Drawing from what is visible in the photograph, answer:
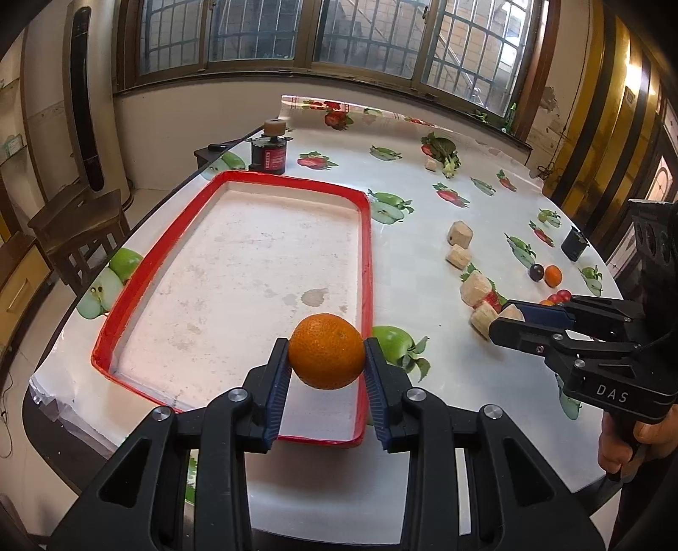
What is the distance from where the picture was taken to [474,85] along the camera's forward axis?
3.550 ft

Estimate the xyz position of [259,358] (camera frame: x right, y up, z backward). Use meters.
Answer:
(-0.051, -0.062, -0.191)

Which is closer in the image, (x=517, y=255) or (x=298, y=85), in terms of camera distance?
(x=517, y=255)

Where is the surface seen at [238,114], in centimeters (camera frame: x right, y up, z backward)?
(-51.1, 96.4, -125.8)

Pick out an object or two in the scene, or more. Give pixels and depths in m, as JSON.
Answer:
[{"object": "table", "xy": [423, 254], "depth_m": 0.313}, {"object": "empty red-rimmed tray", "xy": [368, 271], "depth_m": 0.235}]

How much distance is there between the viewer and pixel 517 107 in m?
0.945

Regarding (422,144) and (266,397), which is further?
(422,144)

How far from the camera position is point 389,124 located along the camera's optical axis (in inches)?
23.27

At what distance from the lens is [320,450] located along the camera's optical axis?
0.491 ft

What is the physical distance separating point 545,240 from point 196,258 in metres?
0.664

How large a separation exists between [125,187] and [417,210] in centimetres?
204.4

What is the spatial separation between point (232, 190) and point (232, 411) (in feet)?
1.119

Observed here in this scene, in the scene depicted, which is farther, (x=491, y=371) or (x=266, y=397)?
(x=491, y=371)

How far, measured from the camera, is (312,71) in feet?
3.664

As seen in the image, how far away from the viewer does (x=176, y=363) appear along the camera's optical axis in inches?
6.82

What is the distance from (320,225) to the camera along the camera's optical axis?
316 mm

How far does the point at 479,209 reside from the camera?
1.459 feet

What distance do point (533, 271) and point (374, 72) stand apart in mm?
1371
